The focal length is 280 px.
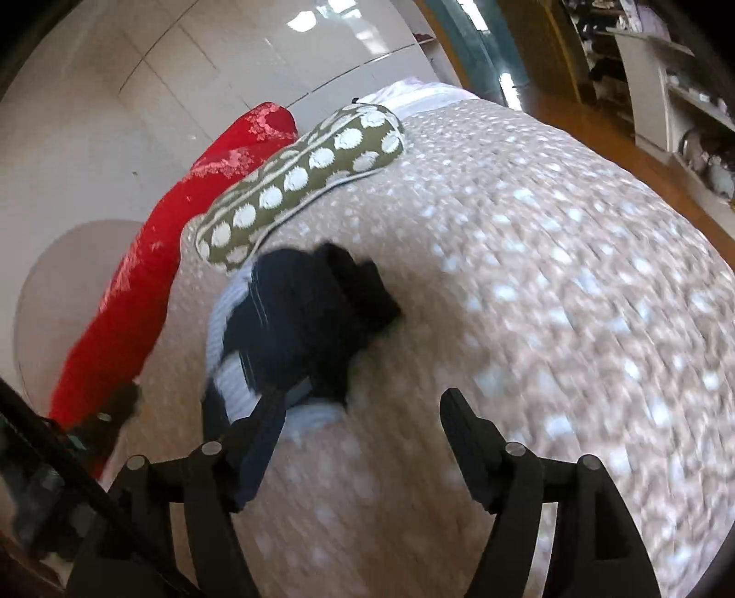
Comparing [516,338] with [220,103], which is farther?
[220,103]

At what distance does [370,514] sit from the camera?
0.434ft

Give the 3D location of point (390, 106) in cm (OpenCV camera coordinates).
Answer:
(9.1, -68.3, 72.9)

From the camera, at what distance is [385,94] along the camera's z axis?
866mm

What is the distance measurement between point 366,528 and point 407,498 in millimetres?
31

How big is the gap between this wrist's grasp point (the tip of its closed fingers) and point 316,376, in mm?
57

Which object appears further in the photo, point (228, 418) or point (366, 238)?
point (366, 238)

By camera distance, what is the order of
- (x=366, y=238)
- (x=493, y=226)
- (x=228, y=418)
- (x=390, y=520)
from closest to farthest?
(x=390, y=520) → (x=228, y=418) → (x=493, y=226) → (x=366, y=238)

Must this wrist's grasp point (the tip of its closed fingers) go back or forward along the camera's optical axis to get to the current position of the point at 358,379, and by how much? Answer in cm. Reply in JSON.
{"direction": "forward", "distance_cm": 6.5}

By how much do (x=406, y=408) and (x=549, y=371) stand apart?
8.7 cm

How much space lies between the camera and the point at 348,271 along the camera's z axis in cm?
19.7

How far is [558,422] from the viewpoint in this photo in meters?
0.111

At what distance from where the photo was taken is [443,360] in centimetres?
16.8

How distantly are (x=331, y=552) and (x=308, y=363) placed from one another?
12.3 cm

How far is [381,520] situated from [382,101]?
1.111 meters

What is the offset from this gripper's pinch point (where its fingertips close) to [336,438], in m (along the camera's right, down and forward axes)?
(-0.018, 0.044, 0.046)

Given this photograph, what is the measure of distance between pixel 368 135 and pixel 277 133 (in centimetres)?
100.4

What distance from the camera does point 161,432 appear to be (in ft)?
0.988

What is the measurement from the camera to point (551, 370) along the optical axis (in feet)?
0.423

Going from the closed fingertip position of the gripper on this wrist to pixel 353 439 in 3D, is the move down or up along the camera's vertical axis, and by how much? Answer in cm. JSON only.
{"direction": "down", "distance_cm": 4.1}

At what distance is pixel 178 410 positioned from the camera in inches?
11.92

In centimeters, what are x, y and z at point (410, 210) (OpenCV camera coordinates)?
(5.2, -11.4, 28.6)

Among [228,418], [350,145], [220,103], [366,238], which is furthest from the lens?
[220,103]

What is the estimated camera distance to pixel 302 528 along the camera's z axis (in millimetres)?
143

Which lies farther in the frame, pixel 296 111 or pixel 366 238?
pixel 296 111

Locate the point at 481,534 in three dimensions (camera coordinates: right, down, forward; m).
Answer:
(0.058, 0.105, 0.098)

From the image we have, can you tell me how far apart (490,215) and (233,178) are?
84.7cm
